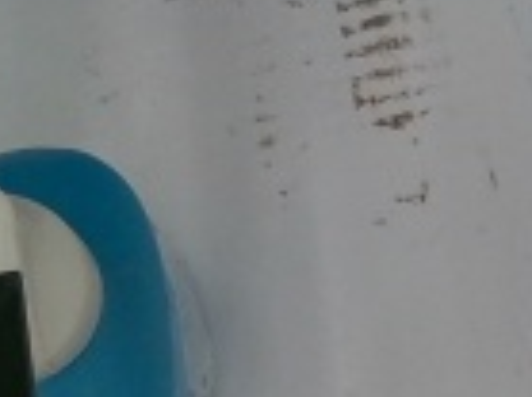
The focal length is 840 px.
[request] distance from camera to the bottle seen at <104, 375>?
[reply] 6.3 inches
[request] how about the spot at pixel <74, 162>, is it farther than 10 inches from the camera
Write 1 for yes and 0 for no.
[reply] 0
[request] camera to the spot at pixel <434, 32> distance pls
[reply] 14.2 inches
[request] Estimate the distance that separates the bottle seen at <104, 375> and the spot at pixel <197, 223>.
[reply] 7.1 inches
[request] For my depth test, please say which of the spot at pixel <101, 265> and the spot at pixel <369, 230> is the farther object.
[reply] the spot at pixel <369, 230>
[request] At what distance from the camera does the spot at pixel <330, 97> appear?
[reply] 13.9 inches
